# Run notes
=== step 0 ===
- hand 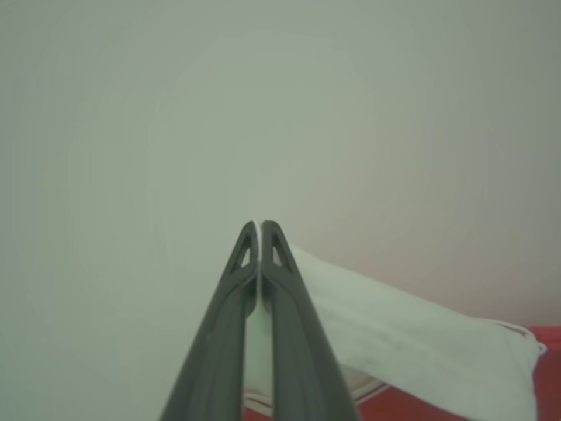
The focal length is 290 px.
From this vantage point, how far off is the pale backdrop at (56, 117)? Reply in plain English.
24.0 cm or so.
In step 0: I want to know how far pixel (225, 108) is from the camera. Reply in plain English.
I'd estimate 26.0 cm.
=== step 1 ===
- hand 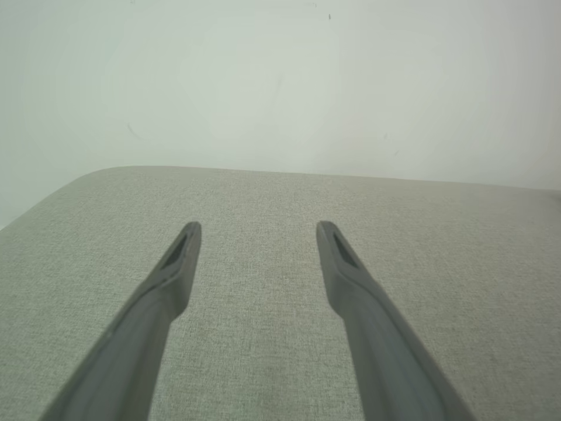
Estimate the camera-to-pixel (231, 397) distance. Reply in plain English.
It's 17.3 cm away.
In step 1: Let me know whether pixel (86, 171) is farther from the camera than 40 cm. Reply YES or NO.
YES
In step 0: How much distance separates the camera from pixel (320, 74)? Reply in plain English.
It's about 26.6 cm away.
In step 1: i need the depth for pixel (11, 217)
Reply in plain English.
The depth is 69.2 cm.
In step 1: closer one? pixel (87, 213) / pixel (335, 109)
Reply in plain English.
Pixel (87, 213) is nearer.
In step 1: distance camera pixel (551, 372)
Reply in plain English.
20.4 cm or so.
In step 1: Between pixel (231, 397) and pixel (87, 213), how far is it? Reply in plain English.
Straight line: 28.9 cm.
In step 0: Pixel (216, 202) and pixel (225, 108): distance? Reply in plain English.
Estimated: 8.7 cm.
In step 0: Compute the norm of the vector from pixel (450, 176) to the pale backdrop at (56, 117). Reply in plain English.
About 36.8 cm.
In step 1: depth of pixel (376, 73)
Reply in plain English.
58.7 cm.
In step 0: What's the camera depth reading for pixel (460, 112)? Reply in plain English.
Approximately 27.3 cm.
